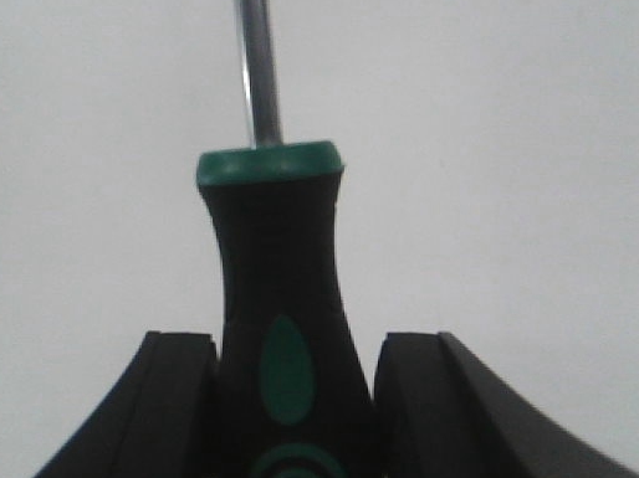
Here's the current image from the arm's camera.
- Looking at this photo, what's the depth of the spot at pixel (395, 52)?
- The spot at pixel (395, 52) sits about 24.8 cm away.
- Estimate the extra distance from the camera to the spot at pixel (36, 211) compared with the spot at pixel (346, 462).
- The spot at pixel (36, 211) sits 16.0 cm further back.
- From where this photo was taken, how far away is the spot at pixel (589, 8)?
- About 24.4 cm from the camera.
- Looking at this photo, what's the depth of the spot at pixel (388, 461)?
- It's roughly 9.7 cm from the lens.
